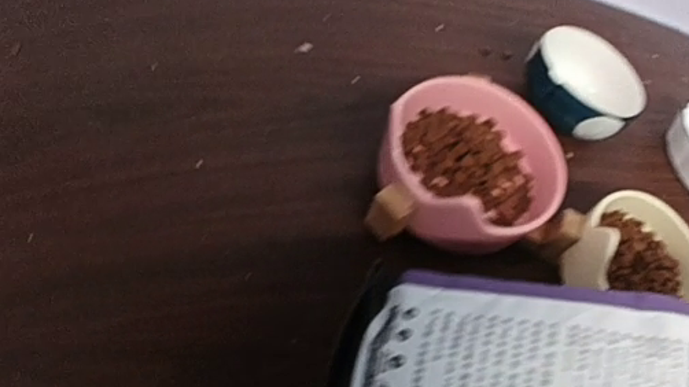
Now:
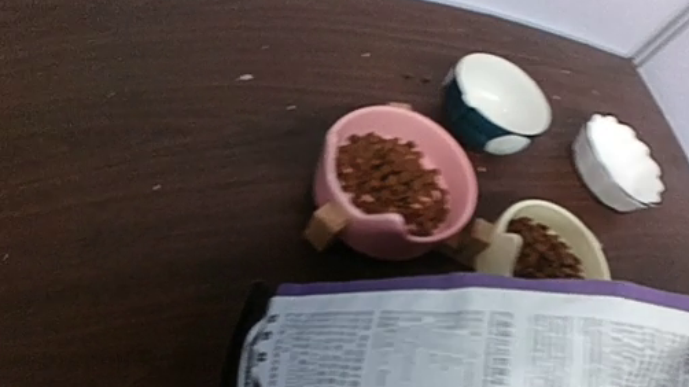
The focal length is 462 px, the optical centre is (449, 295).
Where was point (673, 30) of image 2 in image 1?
out of view
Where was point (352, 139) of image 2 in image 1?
[422, 114]
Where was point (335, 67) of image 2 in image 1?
[405, 40]
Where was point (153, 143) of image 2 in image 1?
[198, 117]
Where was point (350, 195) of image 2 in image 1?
[420, 177]
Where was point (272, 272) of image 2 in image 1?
[325, 261]
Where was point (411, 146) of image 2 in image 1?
[490, 124]
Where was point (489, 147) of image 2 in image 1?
[578, 130]
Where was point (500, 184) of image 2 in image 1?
[588, 172]
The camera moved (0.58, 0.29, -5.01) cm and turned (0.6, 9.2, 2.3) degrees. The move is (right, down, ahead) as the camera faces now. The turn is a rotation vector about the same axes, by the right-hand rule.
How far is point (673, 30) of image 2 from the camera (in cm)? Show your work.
In image 1: out of view, so can't triangulate
Depth ≈ 74.9 cm
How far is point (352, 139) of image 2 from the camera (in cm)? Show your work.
In image 1: (422, 114)
Lens distortion: too large to triangulate
Depth ≈ 35.7 cm
